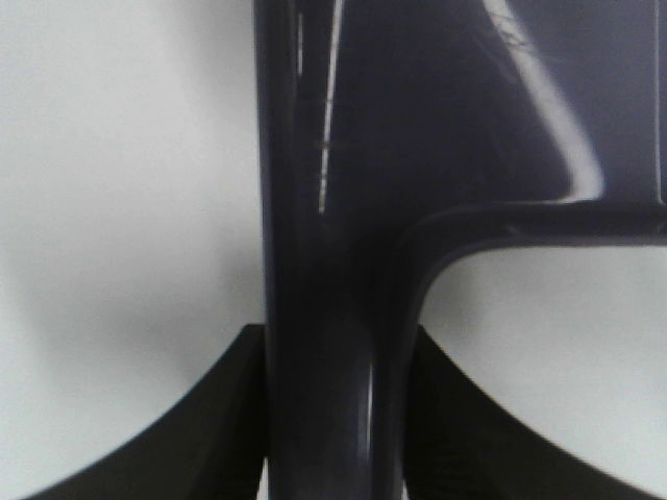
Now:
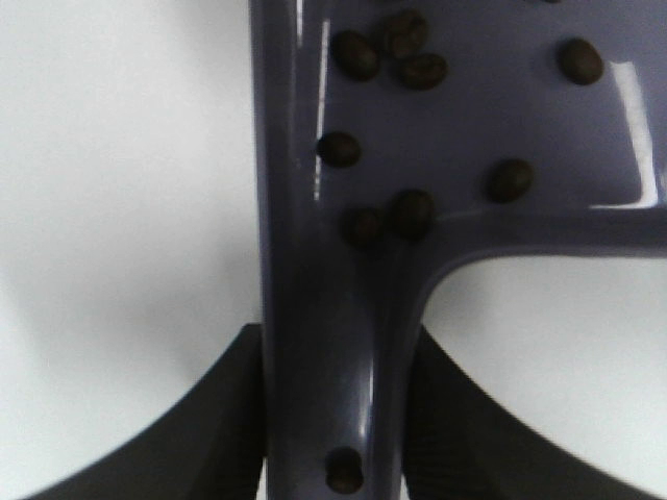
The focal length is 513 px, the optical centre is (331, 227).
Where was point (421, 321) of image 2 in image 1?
[418, 320]
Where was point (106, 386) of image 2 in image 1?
[109, 394]
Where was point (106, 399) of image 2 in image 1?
[109, 407]
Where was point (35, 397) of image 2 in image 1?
[39, 406]
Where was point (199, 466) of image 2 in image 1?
on the gripper
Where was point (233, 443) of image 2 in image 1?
on the gripper
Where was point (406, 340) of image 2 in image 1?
on the gripper
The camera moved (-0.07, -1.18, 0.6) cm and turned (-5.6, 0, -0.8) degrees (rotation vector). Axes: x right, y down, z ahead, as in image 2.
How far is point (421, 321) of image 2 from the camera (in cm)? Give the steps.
In image 1: (418, 320)
Lens distortion: small
Corrected for the turn = (418, 320) rotated by (5.6, 0, 0.8) degrees = (416, 270)
Shift in y = 270 − 321 = -51 px
Pixels from centre = 270 − 227 = 43 px
Depth = (focal length × move down − pixels from centre × move ahead) / shift = (513 × (-1.18) − 43 × 0.6) / (-51) = (-605.34 − 25.8) / (-51) = -631.14 / (-51) = 12.4 cm
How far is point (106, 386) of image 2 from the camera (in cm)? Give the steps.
In image 1: (109, 394)
Lens distortion: small
Corrected for the turn = (109, 394) rotated by (5.6, 0, 0.8) degrees = (113, 337)
Shift in y = 337 − 386 = -49 px
Pixels from centre = 337 − 227 = 110 px
Depth = (focal length × move down − pixels from centre × move ahead) / shift = (513 × (-1.18) − 110 × 0.6) / (-49) = (-605.34 − 66) / (-49) = -671.34 / (-49) = 13.7 cm
